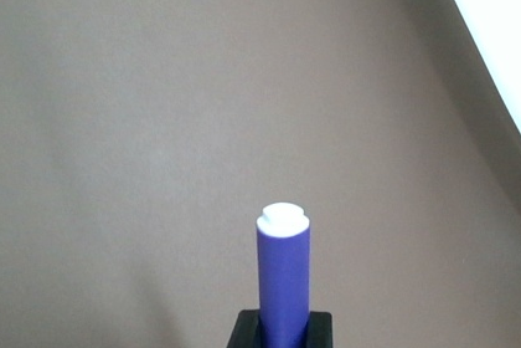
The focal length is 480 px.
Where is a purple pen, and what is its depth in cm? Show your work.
Position in the image: (283, 225)
Edges: (262, 327), (305, 327)
Apparent size = 305 − 262 = 43 px
True size ≈ 1.3 cm
Distance = focal length × true size / apparent size = 480 × 1.3 / 43 = 14.5 cm
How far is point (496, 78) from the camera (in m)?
0.48
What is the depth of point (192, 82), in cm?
37.9
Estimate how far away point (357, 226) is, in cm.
39.9
